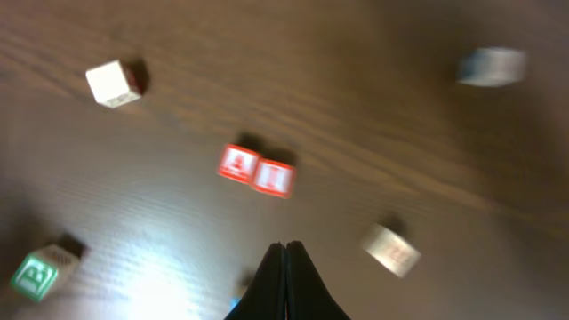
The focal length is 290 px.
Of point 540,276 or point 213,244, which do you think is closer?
point 213,244

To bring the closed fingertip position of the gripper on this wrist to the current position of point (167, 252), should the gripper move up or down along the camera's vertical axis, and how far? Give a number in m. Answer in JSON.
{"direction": "down", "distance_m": 0.060}

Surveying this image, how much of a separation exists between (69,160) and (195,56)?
16.0 cm

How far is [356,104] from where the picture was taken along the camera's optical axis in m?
0.306

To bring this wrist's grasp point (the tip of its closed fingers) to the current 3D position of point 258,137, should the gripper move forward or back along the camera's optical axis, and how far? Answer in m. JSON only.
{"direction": "forward", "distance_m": 0.202}

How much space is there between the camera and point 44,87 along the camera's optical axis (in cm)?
27.7

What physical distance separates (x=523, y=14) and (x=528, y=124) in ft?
0.411

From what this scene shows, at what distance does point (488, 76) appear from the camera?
11.39 inches

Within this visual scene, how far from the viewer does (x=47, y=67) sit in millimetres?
277

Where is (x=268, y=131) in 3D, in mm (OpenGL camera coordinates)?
(-14, 28, -297)

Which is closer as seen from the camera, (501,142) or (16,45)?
(16,45)

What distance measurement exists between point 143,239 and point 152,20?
22.0 cm

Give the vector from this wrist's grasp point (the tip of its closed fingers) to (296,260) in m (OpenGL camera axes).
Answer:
(0.004, 0.006, 0.014)

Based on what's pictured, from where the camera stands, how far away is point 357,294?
307 mm

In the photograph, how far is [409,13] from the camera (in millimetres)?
312

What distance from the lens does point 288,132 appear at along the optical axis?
0.299 m

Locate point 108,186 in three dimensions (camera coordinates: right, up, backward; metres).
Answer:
(-0.171, -0.027, -0.283)

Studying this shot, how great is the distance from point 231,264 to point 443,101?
28.6cm

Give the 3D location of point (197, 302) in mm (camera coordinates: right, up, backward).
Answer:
(-85, -146, -291)

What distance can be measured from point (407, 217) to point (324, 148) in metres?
0.118

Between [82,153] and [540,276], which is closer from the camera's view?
[82,153]

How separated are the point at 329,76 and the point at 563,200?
307mm

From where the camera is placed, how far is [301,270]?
2.96 inches

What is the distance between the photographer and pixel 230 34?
0.294 meters

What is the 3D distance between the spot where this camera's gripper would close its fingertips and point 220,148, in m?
0.212
